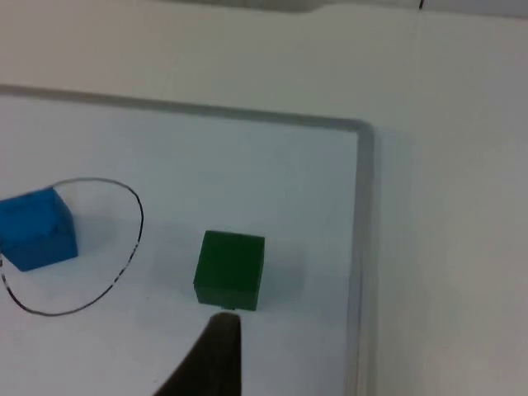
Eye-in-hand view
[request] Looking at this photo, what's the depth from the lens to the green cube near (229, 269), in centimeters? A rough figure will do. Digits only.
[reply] 38
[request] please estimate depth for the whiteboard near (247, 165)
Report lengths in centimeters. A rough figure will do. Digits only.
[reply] 49
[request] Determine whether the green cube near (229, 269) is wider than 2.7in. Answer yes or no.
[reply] no
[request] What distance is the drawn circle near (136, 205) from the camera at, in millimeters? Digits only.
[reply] 471
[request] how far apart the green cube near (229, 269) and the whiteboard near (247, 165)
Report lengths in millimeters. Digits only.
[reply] 145
